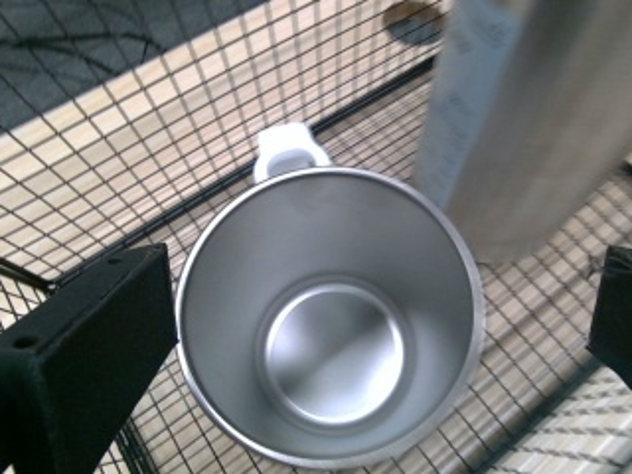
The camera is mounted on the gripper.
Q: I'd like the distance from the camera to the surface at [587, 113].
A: 4.9 inches.
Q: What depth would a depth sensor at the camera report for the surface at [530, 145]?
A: 5.5 inches.
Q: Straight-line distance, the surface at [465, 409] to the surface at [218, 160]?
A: 7.9 inches.
